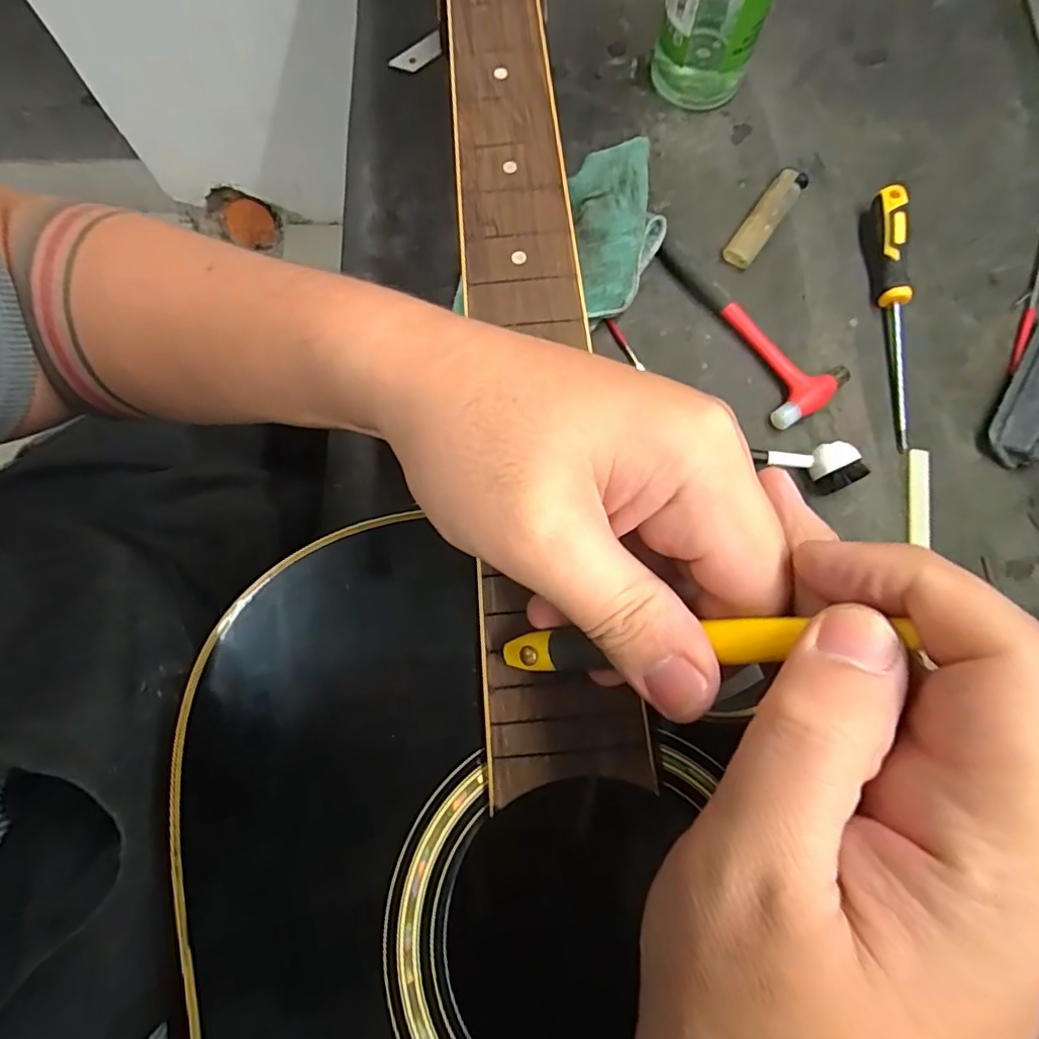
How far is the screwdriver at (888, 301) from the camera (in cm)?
35.4
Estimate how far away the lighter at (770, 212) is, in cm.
37.8
